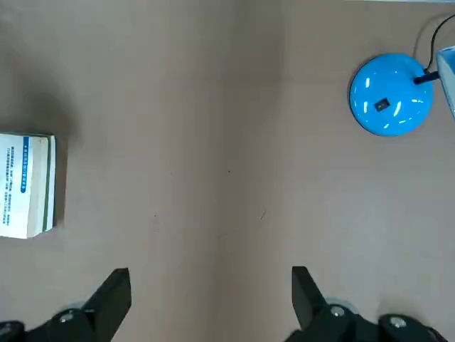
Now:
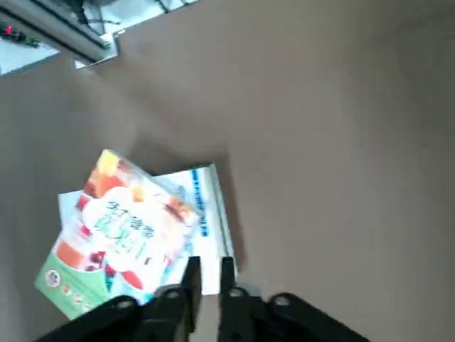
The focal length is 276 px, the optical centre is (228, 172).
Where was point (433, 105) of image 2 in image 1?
[225, 142]
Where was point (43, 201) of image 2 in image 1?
out of view
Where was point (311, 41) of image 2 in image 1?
[157, 63]
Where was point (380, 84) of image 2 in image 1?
[196, 114]
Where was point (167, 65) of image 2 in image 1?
[35, 39]
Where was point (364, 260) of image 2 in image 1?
[149, 239]
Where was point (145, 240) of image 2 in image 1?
out of view
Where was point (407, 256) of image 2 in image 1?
[179, 243]
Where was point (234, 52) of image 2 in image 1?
[96, 49]
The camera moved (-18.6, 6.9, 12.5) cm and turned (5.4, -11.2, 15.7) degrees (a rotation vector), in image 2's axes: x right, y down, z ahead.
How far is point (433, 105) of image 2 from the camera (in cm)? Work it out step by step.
In image 1: (225, 142)
Lens distortion: small
Without the rotation = (225, 142) rotated by (-5.4, 11.2, -15.7) degrees = (274, 162)
Disparity in x = 274 − 433 = -159 px
Pixels from centre = 274 − 228 = 46 px
Depth = (focal length × move right − pixels from centre × move ahead) ÷ disparity = (276 × (-18.6) − 46 × 12.5) ÷ (-159) = (-5133.6 − 575) ÷ (-159) = -5708.6 ÷ (-159) = 35.9 cm
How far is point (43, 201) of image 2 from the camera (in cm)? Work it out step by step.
In image 1: out of view, so can't triangulate
Depth by eye ≈ 47.8 cm
